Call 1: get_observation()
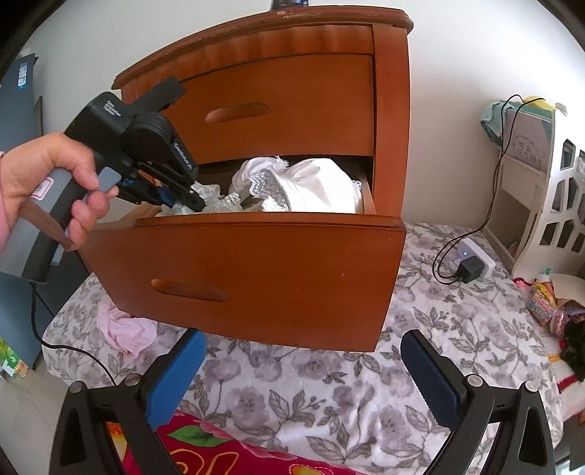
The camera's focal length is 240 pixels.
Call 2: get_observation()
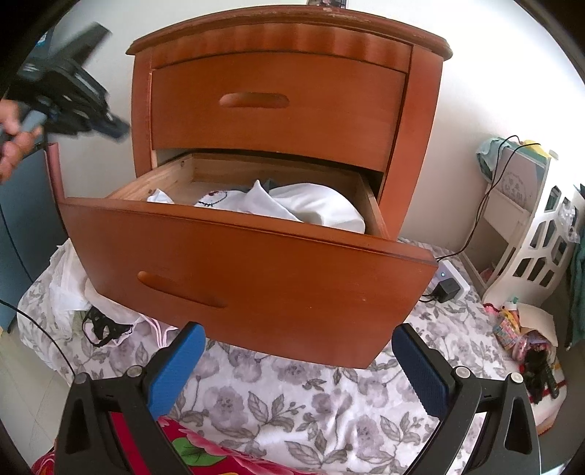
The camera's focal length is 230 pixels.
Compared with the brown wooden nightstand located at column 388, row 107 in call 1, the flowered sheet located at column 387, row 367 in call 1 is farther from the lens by 4.9 cm.
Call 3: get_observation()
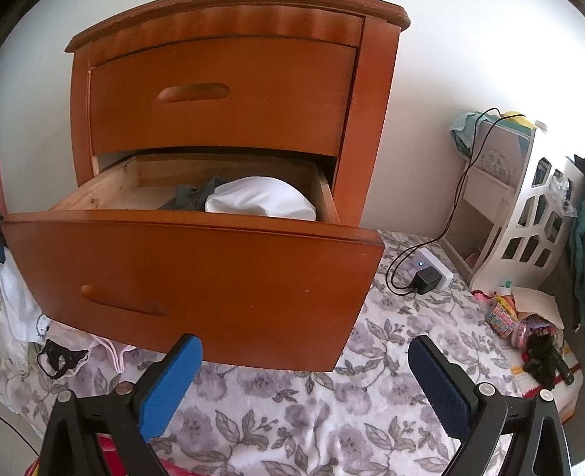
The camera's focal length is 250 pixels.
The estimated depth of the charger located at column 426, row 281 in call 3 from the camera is 48.2 cm.
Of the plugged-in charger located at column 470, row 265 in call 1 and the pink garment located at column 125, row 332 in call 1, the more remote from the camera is the plugged-in charger.
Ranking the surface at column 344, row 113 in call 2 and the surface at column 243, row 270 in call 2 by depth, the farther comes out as the surface at column 344, row 113 in call 2.
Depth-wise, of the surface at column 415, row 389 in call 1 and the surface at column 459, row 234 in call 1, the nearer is the surface at column 415, row 389 in call 1.
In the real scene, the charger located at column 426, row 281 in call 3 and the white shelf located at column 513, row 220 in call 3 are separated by 27.9 cm, point to point.
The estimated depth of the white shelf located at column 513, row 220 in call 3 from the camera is 41.4 cm.
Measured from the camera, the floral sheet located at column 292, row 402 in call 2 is 27.6 cm away.
